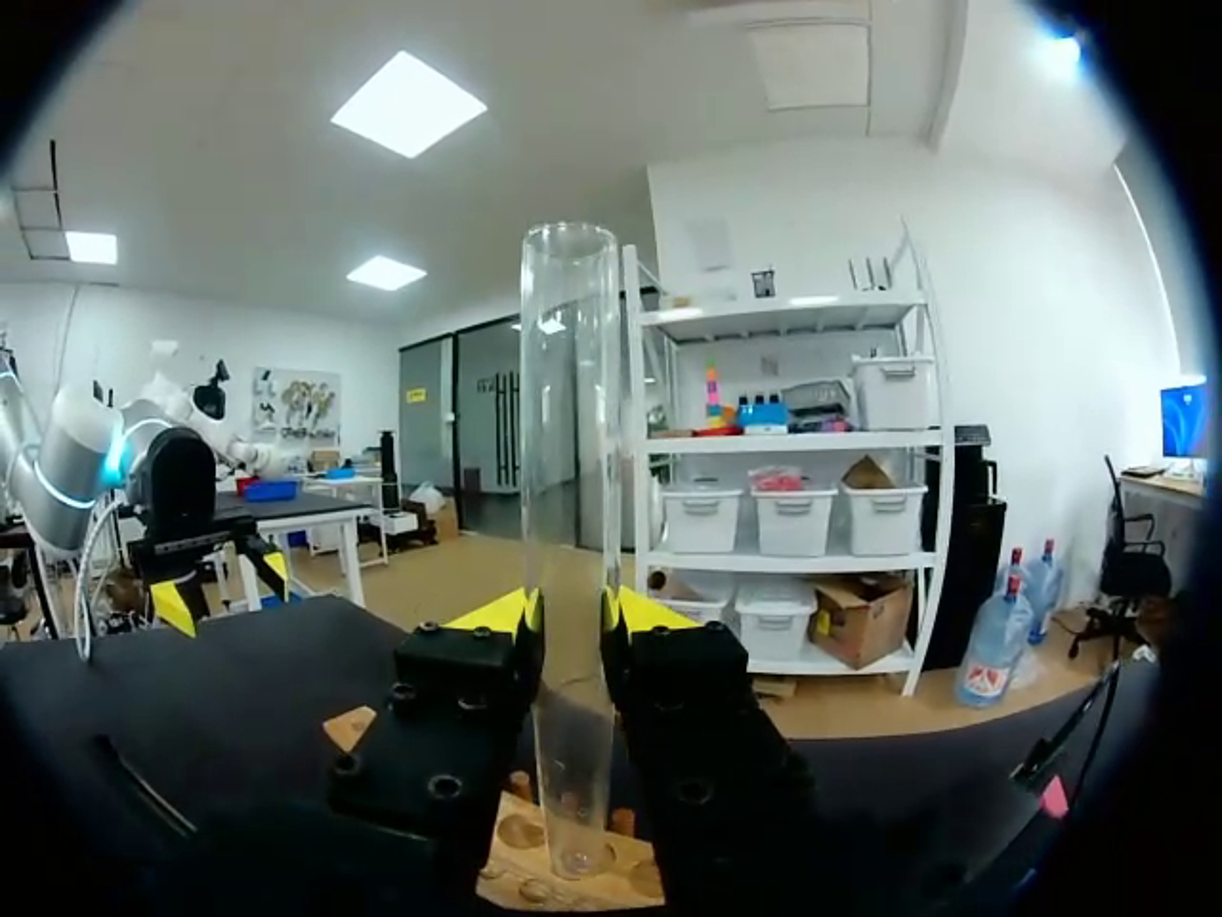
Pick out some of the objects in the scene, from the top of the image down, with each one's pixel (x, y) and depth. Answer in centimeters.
white metal shelf: [886, 310]; 112.7 cm
white plastic storage bin: [892, 392]; 100.9 cm
white metal shelf: [919, 438]; 97.7 cm
cardboard box: [321, 459]; 402.8 cm
blue plastic bin: [262, 490]; 150.6 cm
white plastic storage bin: [699, 520]; 134.9 cm
cardboard box: [445, 520]; 387.1 cm
white plastic storage bin: [883, 522]; 103.2 cm
white plastic storage bin: [795, 522]; 118.4 cm
white metal shelf: [747, 558]; 125.6 cm
white plastic storage bin: [715, 591]; 145.0 cm
white plastic storage bin: [774, 614]; 121.2 cm
cardboard box: [860, 621]; 104.1 cm
white metal shelf: [812, 660]; 115.9 cm

